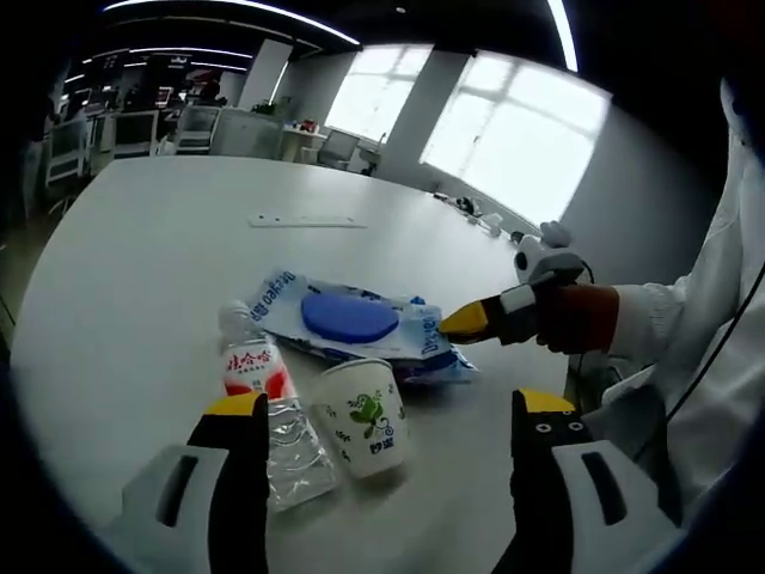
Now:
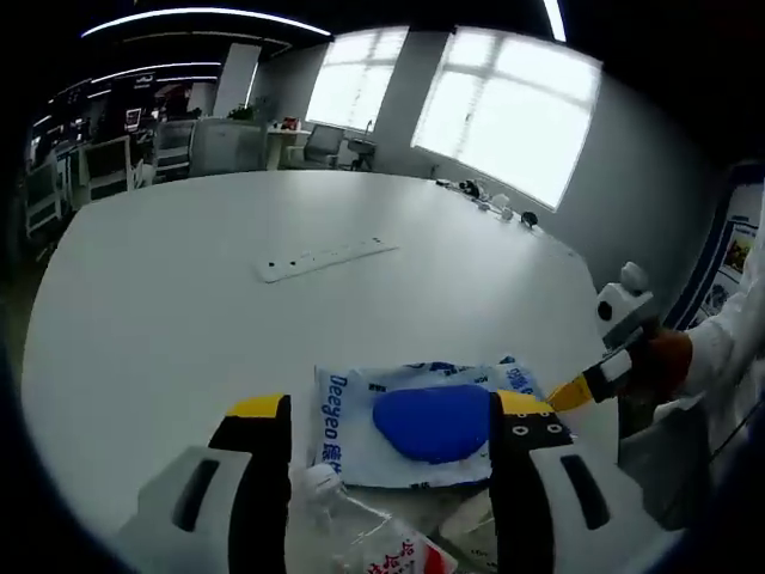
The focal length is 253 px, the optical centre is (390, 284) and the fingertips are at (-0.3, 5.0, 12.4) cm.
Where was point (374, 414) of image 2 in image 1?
[303, 300]
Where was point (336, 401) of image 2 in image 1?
[281, 285]
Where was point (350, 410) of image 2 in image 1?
[288, 294]
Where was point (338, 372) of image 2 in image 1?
[291, 271]
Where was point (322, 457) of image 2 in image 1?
[253, 308]
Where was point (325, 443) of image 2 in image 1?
[260, 302]
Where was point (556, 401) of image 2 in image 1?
[450, 322]
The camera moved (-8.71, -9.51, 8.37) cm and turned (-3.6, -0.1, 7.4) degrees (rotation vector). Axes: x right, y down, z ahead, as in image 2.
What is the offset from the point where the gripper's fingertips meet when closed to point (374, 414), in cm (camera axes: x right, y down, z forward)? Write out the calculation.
In image 1: (303, 300)
Lens distortion: too large to triangulate
Depth by eye ≈ 19.3 cm
Right of the camera ≈ -1.3 cm
Down from the camera ≈ 11.0 cm
Offset = (right, down, depth) - fingertips = (-1.3, 11.0, 19.3) - (-0.3, 5.0, 12.4) = (-1.0, 6.0, 6.9) cm
Would the fingertips close on that exact spot? no
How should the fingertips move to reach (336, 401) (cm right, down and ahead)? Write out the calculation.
In image 1: (281, 285)
Lens distortion: too large to triangulate
Depth by eye ≈ 19.0 cm
Right of the camera ≈ -4.4 cm
Down from the camera ≈ 9.7 cm
Offset = (right, down, depth) - fingertips = (-4.4, 9.7, 19.0) - (-0.3, 5.0, 12.4) = (-4.1, 4.7, 6.6) cm
Would the fingertips close on that exact spot? no
